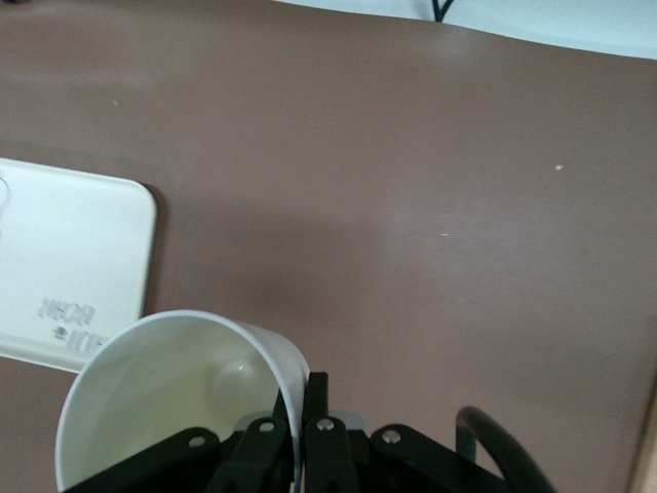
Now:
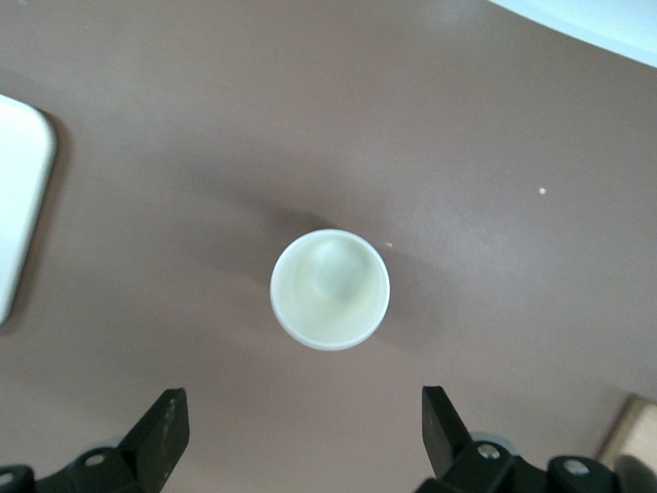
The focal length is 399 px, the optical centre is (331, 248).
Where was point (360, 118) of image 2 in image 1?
[400, 140]
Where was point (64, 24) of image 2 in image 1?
[150, 114]
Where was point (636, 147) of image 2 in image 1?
[626, 118]
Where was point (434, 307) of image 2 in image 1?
[492, 278]
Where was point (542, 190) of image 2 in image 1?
[559, 167]
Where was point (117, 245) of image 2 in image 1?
[219, 281]
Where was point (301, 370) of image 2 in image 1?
[391, 353]
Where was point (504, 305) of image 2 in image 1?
[549, 265]
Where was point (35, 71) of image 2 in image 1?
[131, 155]
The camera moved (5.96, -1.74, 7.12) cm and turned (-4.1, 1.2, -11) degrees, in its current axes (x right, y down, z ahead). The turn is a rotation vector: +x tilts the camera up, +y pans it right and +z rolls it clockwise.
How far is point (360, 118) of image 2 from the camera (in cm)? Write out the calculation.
In image 1: (400, 140)
Lens distortion: small
With the camera's turn undone = (400, 140) rotated by (4.1, -1.2, 11) degrees = (415, 124)
Parallax in x = 415 − 360 = 55 px
Pixels from centre = 415 − 331 = 84 px
Depth = (focal length × move right − pixels from centre × move ahead) / parallax = (399 × 5.96 − 84 × 7.12) / 55 = (2378.04 − 598.08) / 55 = 1779.96 / 55 = 32.4 cm
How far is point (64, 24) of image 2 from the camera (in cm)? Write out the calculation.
In image 1: (150, 114)
Lens distortion: small
With the camera's turn undone = (150, 114) rotated by (4.1, -1.2, 11) degrees = (167, 45)
Parallax in x = 167 − 64 = 103 px
Pixels from centre = 167 − 331 = -164 px
Depth = (focal length × move right − pixels from centre × move ahead) / parallax = (399 × 5.96 − (-164) × 7.12) / 103 = (2378.04 − (-1167.68)) / 103 = 3545.72 / 103 = 34.4 cm
